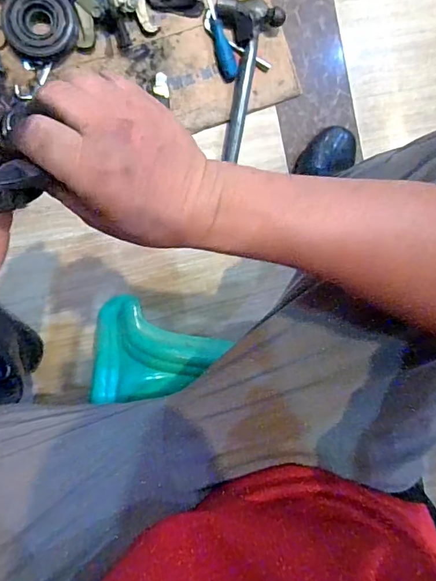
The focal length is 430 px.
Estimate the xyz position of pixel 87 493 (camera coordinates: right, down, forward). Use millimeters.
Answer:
(-114, 171, 413)

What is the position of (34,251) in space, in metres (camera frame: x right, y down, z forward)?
(-0.320, -0.078, 0.748)

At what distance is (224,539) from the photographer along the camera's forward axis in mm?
408

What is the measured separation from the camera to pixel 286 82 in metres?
0.736

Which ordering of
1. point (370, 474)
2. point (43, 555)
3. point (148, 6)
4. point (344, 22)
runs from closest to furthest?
point (43, 555), point (370, 474), point (148, 6), point (344, 22)

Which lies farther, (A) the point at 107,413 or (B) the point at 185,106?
(B) the point at 185,106

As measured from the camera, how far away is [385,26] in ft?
2.544

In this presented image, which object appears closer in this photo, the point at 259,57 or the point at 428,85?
the point at 259,57

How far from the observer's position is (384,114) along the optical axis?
811mm

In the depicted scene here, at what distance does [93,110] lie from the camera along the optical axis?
210 millimetres

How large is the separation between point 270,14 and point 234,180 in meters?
0.586

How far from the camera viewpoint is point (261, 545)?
0.402 m

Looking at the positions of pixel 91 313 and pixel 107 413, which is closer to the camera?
pixel 107 413

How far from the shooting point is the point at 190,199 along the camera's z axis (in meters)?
0.247

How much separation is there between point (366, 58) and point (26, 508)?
0.859 meters

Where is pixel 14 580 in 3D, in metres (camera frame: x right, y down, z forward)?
(-0.163, 0.224, 0.388)

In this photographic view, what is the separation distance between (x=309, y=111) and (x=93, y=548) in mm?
712

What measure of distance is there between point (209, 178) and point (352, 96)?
68.8 centimetres

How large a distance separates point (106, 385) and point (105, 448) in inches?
6.81

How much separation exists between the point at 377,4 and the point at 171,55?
42.0cm

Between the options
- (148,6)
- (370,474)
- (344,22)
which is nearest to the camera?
(370,474)

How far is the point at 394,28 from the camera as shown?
784 mm

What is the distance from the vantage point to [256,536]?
405 mm
